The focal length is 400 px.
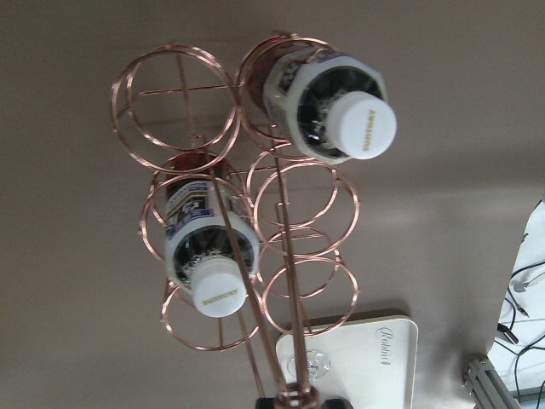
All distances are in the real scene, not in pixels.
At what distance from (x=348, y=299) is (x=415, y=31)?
364mm

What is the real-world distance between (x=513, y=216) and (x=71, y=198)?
1.863 feet

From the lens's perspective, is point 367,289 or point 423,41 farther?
point 367,289

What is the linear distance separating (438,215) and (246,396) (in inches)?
17.24

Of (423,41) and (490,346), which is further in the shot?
(490,346)

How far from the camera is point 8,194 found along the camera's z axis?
0.46 meters

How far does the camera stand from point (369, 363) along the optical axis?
65.6 centimetres

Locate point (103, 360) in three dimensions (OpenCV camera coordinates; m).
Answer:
(-0.260, 0.235, 0.607)

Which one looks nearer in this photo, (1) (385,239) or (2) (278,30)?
(2) (278,30)

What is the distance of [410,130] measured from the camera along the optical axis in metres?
0.46

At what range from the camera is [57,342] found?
58.2 centimetres

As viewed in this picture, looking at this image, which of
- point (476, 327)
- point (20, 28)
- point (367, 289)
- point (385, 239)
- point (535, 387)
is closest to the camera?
point (20, 28)

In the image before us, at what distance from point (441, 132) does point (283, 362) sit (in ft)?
1.37

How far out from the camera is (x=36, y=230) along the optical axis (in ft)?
1.60

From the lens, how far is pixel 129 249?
0.51 metres

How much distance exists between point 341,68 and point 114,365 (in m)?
0.57

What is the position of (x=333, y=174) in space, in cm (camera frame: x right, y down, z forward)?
(7.3, -4.0, 48.1)

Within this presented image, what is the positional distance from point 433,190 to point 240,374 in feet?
1.37

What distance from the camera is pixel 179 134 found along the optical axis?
0.44 metres

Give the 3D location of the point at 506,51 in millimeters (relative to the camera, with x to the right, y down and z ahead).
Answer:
(252, -168, 425)

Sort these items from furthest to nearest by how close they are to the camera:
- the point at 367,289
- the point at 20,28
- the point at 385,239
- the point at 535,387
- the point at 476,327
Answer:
the point at 535,387 > the point at 476,327 > the point at 367,289 > the point at 385,239 > the point at 20,28

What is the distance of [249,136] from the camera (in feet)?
1.47

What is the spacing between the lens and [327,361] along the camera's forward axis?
64.2 cm
